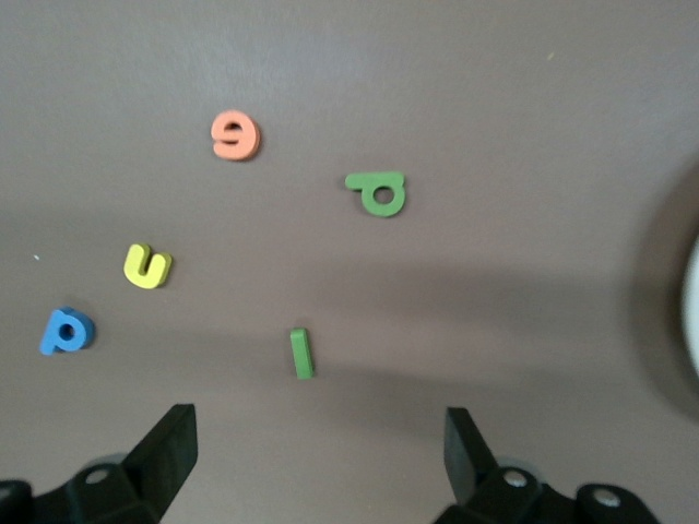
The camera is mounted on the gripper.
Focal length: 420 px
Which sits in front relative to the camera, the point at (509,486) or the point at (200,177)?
point at (509,486)
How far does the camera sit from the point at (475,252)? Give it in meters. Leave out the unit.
0.246
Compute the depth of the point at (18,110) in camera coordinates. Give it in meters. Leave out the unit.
0.246
